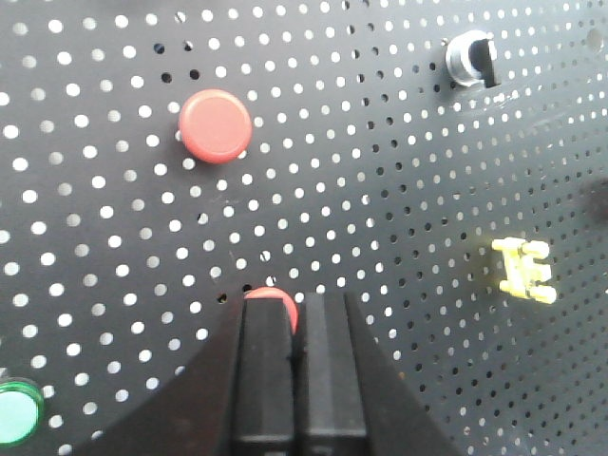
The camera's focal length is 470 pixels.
Q1. Is the red button at (216, 128) small enough across to fit a 9.7 centimetres opening? Reply YES or NO.
A1. YES

Q2. What's the range from the camera to the red button at (216, 128), in centimeters? No need to be exact. Don't use digits.
A2. twenty-five centimetres

